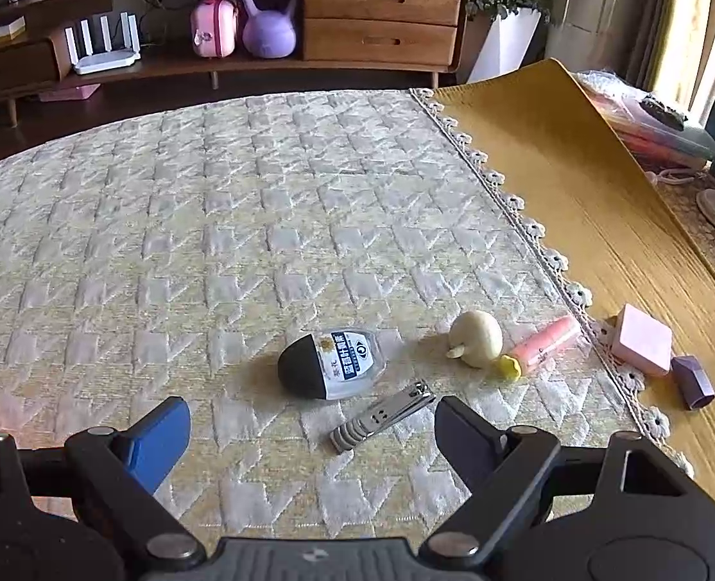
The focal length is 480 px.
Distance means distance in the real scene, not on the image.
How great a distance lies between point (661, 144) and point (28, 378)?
24.15 inches

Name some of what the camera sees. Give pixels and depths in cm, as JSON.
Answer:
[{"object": "black cap", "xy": [301, 368], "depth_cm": 23.5}, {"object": "pink square block", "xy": [643, 340], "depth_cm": 26.8}, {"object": "pink tube", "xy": [543, 345], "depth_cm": 25.4}, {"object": "metal nail clipper", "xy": [381, 415], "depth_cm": 23.1}, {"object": "purple hexagonal box", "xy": [694, 382], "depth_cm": 24.3}]

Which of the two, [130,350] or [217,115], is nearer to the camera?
[130,350]

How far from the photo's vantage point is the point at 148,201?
0.338m

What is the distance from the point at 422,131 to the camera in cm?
44.4

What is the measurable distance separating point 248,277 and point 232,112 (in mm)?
235

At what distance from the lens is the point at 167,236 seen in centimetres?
31.1

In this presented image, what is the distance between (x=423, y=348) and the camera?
0.265 m

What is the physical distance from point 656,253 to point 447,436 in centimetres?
32.6

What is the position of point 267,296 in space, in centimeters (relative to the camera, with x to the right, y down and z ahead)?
(-5.3, 0.3, 28.2)

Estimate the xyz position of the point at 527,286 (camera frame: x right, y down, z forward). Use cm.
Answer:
(11.4, -0.3, 30.9)

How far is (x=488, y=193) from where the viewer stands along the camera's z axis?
379 mm

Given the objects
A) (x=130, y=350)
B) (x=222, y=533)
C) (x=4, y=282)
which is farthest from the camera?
(x=4, y=282)

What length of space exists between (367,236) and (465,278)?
0.237ft

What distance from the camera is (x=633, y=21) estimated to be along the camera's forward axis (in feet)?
4.127

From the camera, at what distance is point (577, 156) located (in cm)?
43.8

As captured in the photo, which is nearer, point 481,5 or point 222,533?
point 222,533

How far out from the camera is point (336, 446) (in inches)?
8.62
